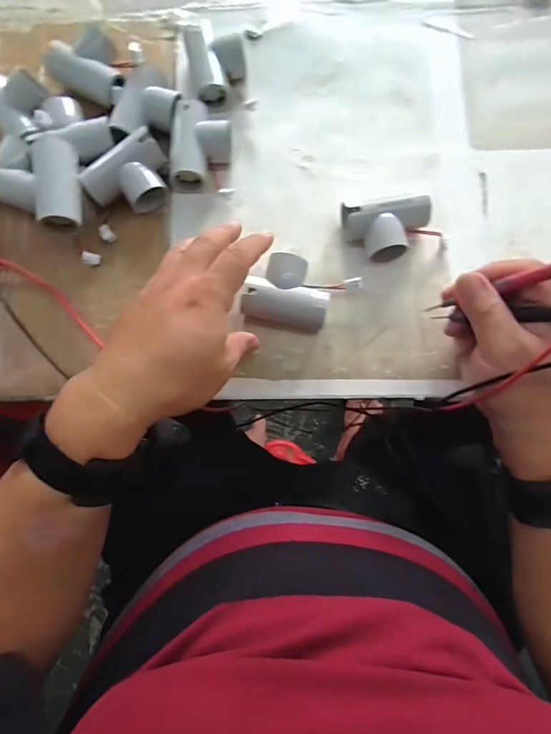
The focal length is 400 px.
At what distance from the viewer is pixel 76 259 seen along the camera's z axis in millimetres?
371

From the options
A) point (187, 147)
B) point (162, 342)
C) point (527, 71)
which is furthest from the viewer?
point (527, 71)

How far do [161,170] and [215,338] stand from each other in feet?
0.671

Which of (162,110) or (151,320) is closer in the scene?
(151,320)

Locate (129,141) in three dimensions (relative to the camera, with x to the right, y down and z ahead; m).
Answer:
(-0.127, -0.197, 0.351)

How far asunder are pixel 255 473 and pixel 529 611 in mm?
317

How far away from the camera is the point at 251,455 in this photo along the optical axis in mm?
530

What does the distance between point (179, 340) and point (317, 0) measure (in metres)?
0.420

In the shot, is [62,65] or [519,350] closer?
[519,350]

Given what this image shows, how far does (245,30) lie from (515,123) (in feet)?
0.946

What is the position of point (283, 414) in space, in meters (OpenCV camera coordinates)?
(0.021, 0.130, 1.104)

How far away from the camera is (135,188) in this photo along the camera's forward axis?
358 millimetres

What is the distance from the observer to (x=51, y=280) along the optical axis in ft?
1.221

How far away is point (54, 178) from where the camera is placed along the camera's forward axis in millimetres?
340

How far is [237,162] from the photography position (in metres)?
0.396

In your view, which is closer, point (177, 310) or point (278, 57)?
point (177, 310)

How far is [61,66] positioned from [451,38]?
15.42 inches

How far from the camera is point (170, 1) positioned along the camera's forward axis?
43.2cm

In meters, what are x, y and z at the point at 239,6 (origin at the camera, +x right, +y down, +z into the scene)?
(-0.038, -0.383, 0.428)

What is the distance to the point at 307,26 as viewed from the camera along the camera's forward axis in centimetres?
41.7

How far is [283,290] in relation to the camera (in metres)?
0.335

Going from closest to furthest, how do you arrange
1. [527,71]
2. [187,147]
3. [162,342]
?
[162,342], [187,147], [527,71]

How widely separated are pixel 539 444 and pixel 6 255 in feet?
1.593
